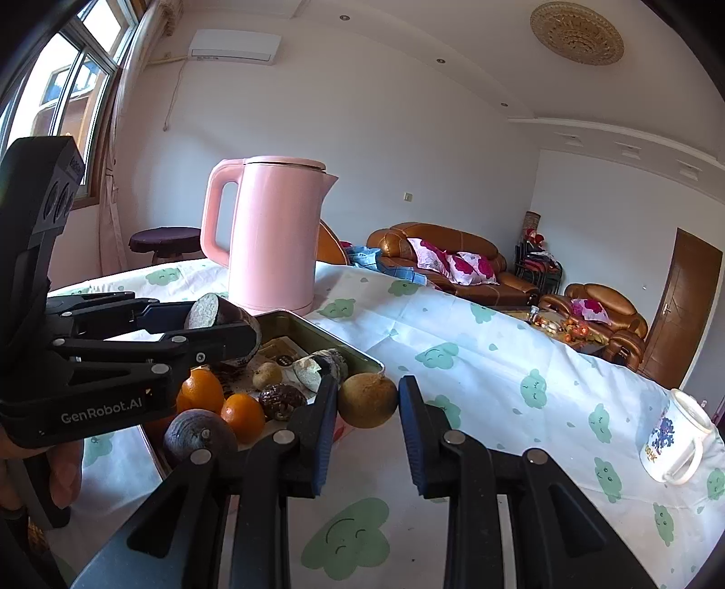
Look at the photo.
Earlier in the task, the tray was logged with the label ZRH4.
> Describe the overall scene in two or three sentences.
A black gripper holds a round brown item above a table covered with a white cloth printed with green smiling shapes. A tray of fruit and other round items, a pink kettle and a white mug are on the table. Behind it is a living room with brown sofas and pink and white cushions.
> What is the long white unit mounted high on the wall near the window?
An air conditioner
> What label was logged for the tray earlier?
ZRH4
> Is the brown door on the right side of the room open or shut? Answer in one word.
Shut
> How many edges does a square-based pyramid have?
Eight edges
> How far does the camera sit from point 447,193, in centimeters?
302.8 cm
